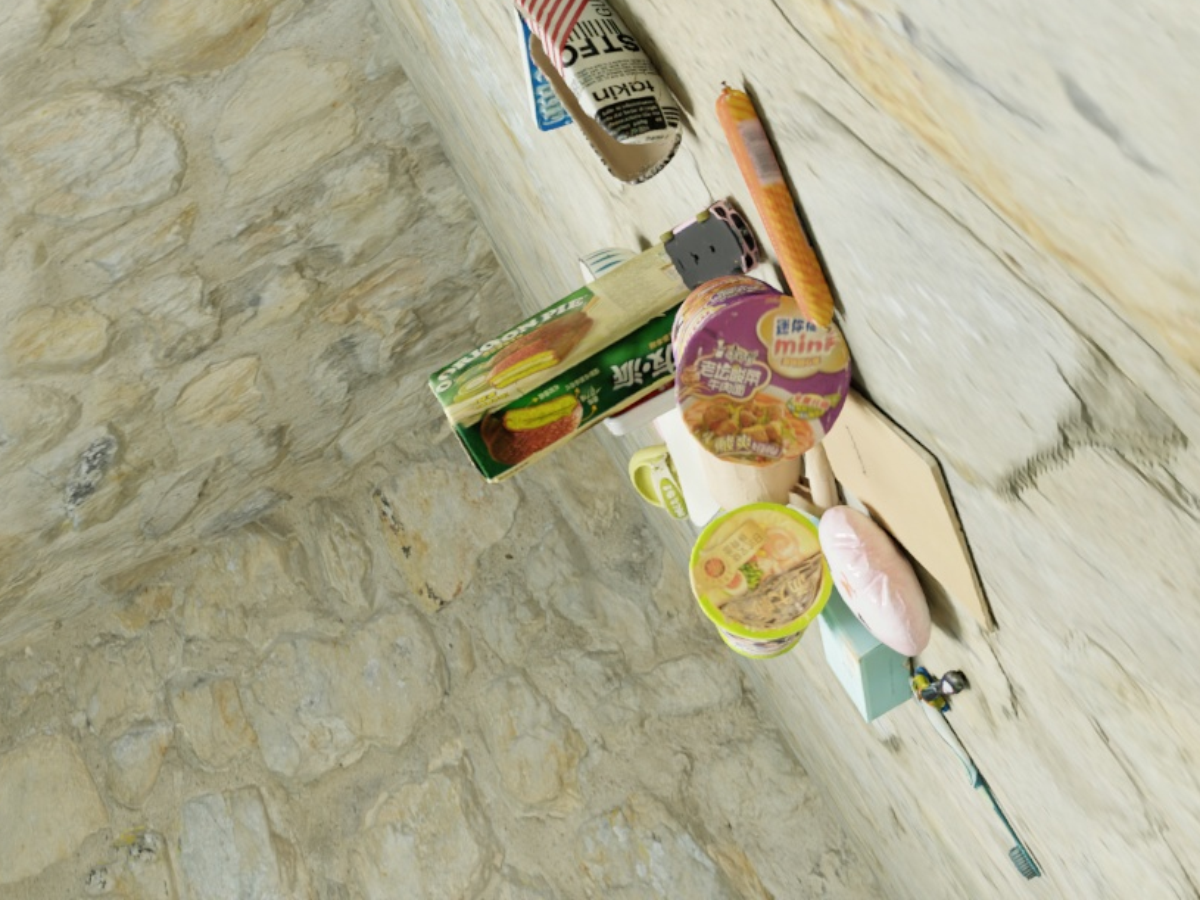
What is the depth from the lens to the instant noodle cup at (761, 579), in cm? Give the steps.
Opposite edges: (761, 502), (761, 658)
Actual size across the line of sight ~ 12.7 cm
Size in the image = 658 - 502 = 156 px
Focal length ~ 1350 px
Depth = focal length * actual size / size in the image = 1350 * 12.7 / 156 = 109.9 cm
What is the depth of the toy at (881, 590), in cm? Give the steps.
Opposite edges: (825, 510), (925, 648)
Actual size across the line of sight ~ 12.6 cm
Size in the image = sqrt((925 - 825)**2 + (648 - 510)**2) = 170 px
Depth = focal length * actual size / size in the image = 1350 * 12.6 / 170 = 100.1 cm
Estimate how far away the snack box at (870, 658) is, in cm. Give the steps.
Opposite edges: (830, 594), (900, 705)
Actual size across the line of sight ~ 11.5 cm
Size in the image = sqrt((900 - 830)**2 + (705 - 594)**2) = 131 px
Depth = focal length * actual size / size in the image = 1350 * 11.5 / 131 = 118.5 cm
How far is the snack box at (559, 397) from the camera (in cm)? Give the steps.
Opposite edges: (459, 442), (672, 310)
Actual size across the line of sight ~ 19.6 cm
Size in the image = sqrt((672 - 459)**2 + (442 - 310)**2) = 251 px
Depth = focal length * actual size / size in the image = 1350 * 19.6 / 251 = 105.4 cm
